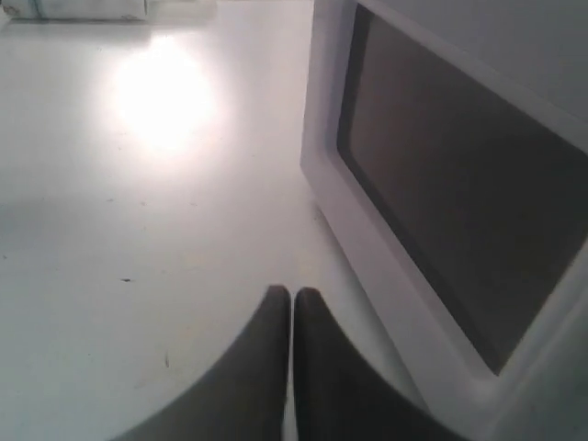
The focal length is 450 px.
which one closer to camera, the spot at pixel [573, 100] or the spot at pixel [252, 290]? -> the spot at pixel [573, 100]
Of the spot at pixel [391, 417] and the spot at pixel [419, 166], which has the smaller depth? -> the spot at pixel [391, 417]
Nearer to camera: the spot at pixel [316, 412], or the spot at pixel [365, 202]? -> the spot at pixel [316, 412]
